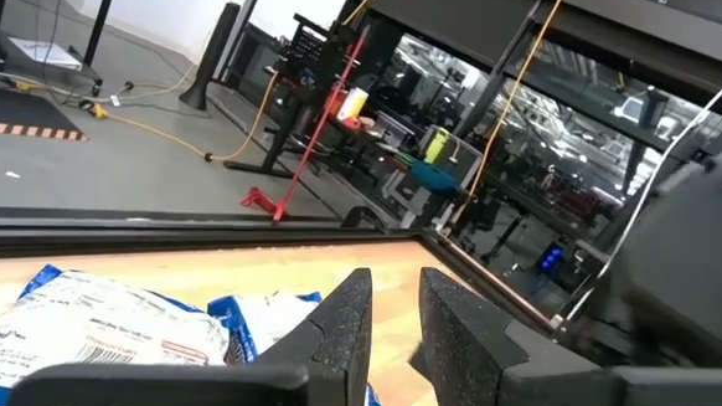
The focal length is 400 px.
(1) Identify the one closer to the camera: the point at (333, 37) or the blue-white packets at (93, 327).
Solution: the blue-white packets at (93, 327)
